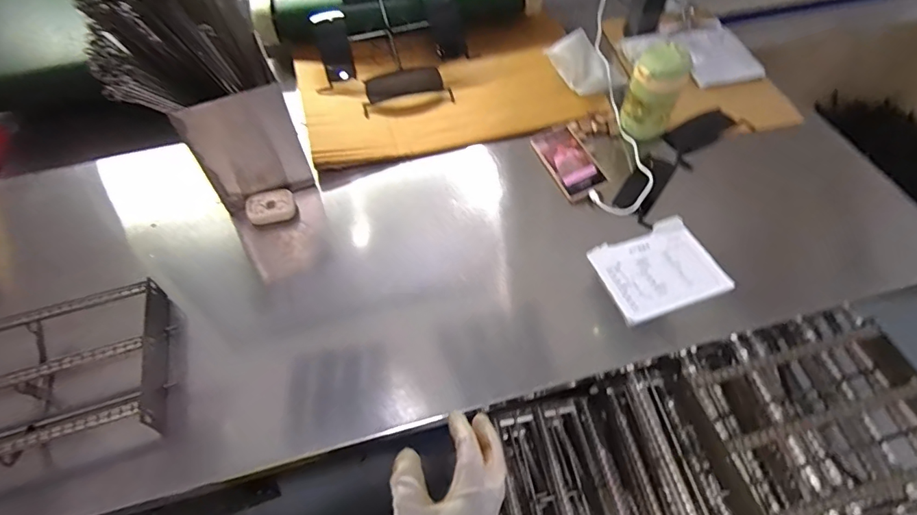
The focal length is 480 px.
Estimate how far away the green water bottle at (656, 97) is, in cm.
84.9
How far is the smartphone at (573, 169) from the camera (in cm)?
84.6
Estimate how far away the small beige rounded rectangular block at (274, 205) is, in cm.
78.6
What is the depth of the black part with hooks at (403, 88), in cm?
94.2
